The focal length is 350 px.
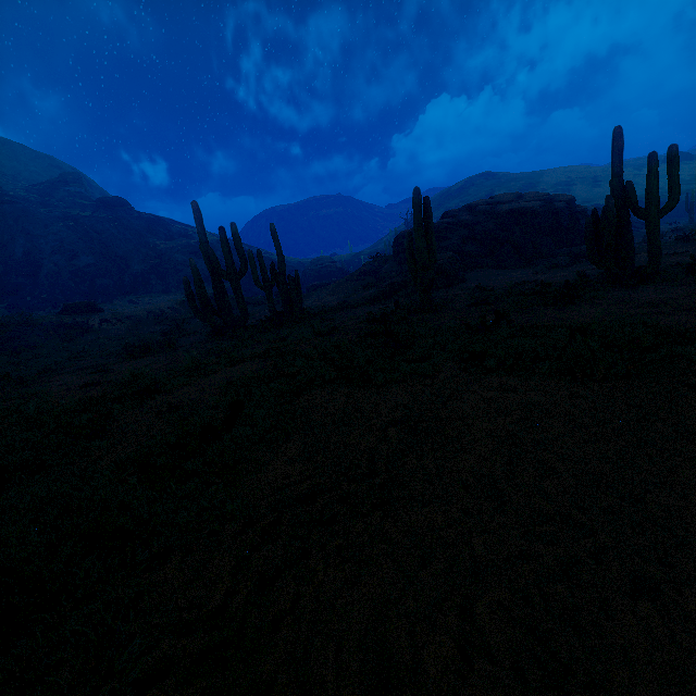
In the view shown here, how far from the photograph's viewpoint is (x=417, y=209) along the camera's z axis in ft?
32.6

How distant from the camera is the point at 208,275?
140 ft

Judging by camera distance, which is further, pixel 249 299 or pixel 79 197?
pixel 79 197

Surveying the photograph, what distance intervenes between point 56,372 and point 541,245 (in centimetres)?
2285

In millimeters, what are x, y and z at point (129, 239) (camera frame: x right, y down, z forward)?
(-27804, -13798, 44375)

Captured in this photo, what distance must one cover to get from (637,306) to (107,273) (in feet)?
151

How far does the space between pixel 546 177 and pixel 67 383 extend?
282ft

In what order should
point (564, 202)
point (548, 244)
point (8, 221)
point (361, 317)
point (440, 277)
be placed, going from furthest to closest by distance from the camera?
point (8, 221) → point (564, 202) → point (548, 244) → point (440, 277) → point (361, 317)

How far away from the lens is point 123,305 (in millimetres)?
34812

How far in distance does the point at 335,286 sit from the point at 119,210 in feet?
144

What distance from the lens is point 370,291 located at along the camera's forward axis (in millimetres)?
17750

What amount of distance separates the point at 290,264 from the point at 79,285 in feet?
93.9

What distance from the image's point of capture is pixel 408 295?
1587cm

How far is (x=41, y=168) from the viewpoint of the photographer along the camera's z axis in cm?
6372

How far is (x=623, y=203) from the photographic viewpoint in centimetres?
906

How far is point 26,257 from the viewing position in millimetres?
36719

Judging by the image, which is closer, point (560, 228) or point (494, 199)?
point (560, 228)

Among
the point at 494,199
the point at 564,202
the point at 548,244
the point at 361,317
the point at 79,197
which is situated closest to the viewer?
the point at 361,317

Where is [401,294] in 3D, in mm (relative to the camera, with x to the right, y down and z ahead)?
(2463, -2463, 15922)

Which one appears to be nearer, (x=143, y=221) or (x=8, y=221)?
(x=8, y=221)

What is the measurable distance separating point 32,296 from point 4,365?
76.1 ft

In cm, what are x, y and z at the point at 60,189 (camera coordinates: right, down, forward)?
(-4404, -2423, 5328)

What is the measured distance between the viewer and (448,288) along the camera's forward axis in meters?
15.7
